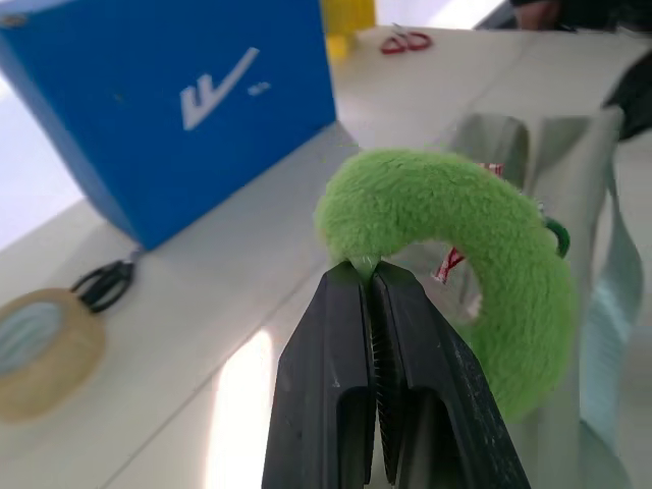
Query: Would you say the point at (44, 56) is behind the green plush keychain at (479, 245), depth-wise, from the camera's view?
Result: yes
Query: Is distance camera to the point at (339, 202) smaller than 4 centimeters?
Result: no
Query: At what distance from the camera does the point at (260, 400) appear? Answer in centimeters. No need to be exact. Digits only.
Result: 28
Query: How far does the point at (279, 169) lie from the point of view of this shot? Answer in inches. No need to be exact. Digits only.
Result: 20
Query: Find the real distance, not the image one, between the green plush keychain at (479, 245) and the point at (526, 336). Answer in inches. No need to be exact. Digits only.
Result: 1
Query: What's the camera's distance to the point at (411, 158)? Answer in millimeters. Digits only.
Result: 93
